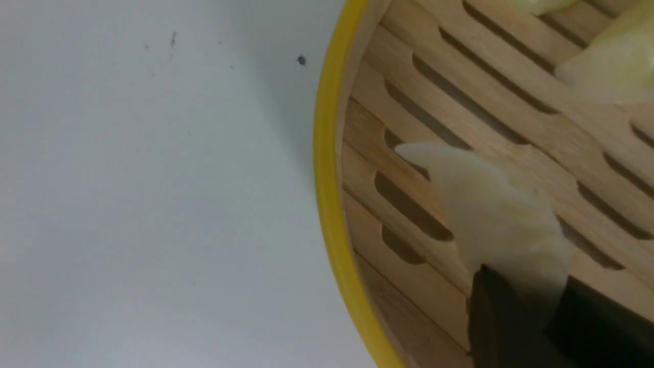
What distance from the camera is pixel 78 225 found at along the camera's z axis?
0.22 meters

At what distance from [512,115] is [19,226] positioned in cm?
23.0

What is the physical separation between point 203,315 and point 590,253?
0.521ft

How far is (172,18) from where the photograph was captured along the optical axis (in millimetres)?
229

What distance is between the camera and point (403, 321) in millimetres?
169

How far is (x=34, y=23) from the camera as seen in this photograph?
0.786 ft

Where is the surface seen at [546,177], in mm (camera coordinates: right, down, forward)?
(76, -5, 168)

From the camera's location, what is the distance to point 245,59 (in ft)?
0.73

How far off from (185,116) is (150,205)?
0.04 meters

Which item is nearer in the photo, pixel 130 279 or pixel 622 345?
pixel 622 345

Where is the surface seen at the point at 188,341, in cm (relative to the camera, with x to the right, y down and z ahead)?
(-6.6, 6.7, 20.8)

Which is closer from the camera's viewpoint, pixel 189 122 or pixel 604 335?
pixel 604 335

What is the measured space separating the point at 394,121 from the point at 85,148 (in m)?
0.15

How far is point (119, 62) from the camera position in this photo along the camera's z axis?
0.23 m

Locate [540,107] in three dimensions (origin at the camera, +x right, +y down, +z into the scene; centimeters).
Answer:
(7.5, -3.1, 17.1)

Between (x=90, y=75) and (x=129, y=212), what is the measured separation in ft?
0.24

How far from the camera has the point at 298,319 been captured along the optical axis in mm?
203

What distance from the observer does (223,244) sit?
21.1 centimetres

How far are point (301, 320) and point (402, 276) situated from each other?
0.187ft

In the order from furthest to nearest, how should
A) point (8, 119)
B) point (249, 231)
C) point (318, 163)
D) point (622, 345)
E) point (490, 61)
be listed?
point (8, 119), point (249, 231), point (490, 61), point (318, 163), point (622, 345)

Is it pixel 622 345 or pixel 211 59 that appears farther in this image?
pixel 211 59

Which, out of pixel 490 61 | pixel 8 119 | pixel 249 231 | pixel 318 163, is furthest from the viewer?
pixel 8 119

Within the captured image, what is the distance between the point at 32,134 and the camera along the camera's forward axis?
0.23 metres
